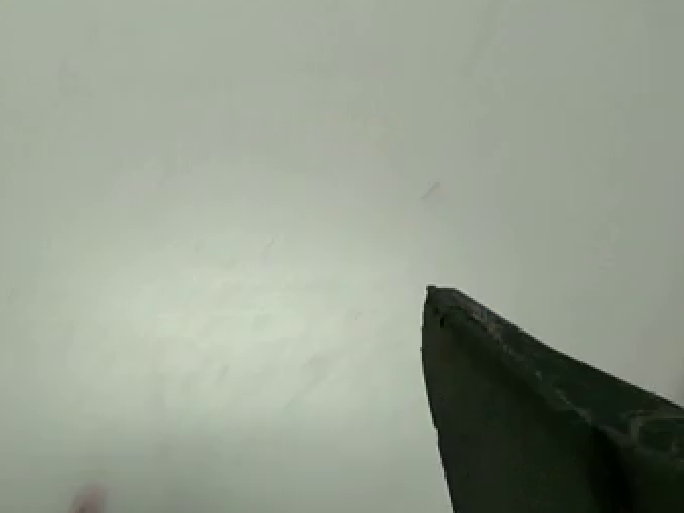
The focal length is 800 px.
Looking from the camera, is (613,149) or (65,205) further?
(613,149)

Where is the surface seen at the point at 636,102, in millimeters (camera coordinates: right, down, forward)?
(151, -81, 434)

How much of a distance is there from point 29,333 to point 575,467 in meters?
0.32

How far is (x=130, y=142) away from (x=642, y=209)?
0.26 metres

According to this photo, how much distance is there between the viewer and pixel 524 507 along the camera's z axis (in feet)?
0.34

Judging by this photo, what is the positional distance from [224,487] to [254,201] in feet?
0.44

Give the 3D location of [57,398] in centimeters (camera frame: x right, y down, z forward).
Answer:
(-13.2, 6.6, 35.9)

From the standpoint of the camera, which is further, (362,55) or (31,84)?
(362,55)

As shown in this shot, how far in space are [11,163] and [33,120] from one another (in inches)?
0.96

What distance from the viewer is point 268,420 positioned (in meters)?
0.38

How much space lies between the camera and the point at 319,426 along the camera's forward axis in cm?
37.8

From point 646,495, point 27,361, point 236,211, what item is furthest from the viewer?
point 236,211

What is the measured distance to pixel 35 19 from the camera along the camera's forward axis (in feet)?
1.26

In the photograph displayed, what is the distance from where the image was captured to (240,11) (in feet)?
1.33

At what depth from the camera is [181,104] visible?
0.39 metres

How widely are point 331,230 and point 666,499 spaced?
326mm

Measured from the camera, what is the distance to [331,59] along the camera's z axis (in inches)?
16.11

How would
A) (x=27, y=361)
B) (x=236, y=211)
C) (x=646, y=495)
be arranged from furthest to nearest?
(x=236, y=211) > (x=27, y=361) > (x=646, y=495)

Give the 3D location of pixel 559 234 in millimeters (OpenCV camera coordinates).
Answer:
(106, -12, 415)

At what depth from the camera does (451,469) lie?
0.443 feet

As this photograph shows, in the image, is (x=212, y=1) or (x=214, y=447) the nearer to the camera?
(x=214, y=447)

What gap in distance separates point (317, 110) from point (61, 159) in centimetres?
13.0

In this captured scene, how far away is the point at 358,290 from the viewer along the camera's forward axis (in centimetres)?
39.2
